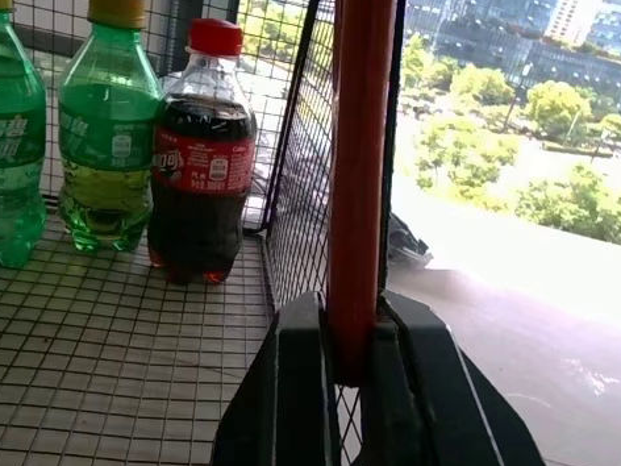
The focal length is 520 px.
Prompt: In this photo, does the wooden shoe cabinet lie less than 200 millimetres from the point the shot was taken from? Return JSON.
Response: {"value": null}

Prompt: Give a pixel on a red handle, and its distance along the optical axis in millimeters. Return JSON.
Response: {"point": [362, 142], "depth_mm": 80}

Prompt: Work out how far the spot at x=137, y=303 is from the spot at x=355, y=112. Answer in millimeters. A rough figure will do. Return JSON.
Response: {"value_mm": 266}

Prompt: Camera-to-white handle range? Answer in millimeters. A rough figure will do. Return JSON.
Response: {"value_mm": null}

